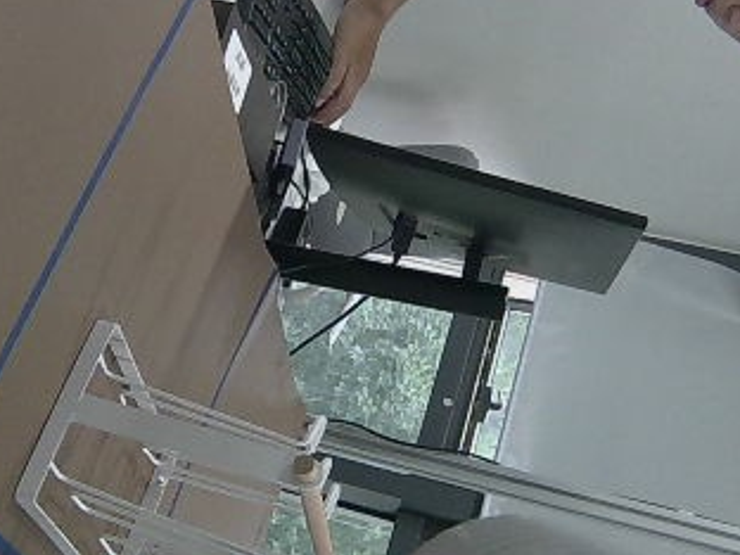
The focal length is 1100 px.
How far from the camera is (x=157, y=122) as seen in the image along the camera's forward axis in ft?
2.475

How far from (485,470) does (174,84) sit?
30.36 inches

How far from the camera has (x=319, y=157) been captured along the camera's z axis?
3.509 ft

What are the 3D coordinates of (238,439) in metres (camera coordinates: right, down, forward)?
(-0.081, 0.100, 0.675)

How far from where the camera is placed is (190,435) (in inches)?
26.80

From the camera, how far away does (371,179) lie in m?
1.091

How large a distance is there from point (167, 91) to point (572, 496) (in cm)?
82.2

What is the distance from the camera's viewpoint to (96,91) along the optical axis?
651 mm

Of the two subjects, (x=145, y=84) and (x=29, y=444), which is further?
(x=145, y=84)

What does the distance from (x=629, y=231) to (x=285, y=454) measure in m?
0.455

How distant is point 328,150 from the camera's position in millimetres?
1034

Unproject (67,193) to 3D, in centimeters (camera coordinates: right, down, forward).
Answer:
(-17.9, -5.0, 64.3)

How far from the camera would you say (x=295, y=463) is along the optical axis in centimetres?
66.0

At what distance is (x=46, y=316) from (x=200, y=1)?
0.863ft

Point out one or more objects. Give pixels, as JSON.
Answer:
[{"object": "rack", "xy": [164, 504]}]

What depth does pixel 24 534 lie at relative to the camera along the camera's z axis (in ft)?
2.273
